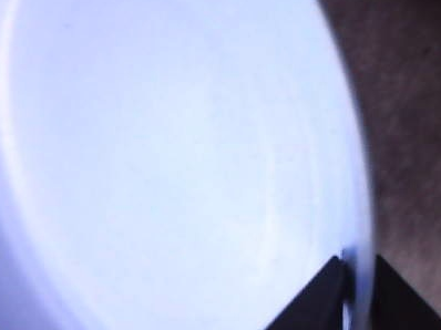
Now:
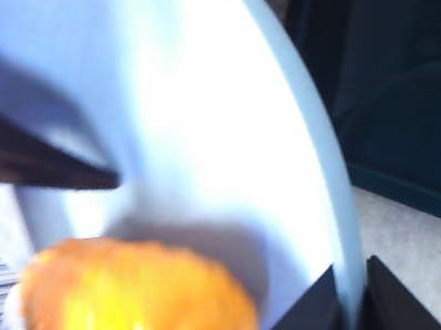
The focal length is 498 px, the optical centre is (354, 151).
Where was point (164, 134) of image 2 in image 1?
out of view
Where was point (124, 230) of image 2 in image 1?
out of view
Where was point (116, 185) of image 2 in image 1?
out of view
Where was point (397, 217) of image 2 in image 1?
out of view
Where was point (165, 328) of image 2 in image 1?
out of view
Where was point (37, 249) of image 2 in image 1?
out of view
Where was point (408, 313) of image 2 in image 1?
on the gripper
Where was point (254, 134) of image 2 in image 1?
out of view
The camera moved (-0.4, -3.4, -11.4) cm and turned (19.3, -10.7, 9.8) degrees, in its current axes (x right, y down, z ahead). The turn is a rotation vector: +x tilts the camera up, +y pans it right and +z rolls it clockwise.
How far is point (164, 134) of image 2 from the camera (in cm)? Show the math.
Same point in image 1: out of view, so can't triangulate
Estimated depth ≈ 15.7 cm
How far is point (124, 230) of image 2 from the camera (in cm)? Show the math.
Same point in image 1: out of view, so can't triangulate
Estimated depth ≈ 18.5 cm
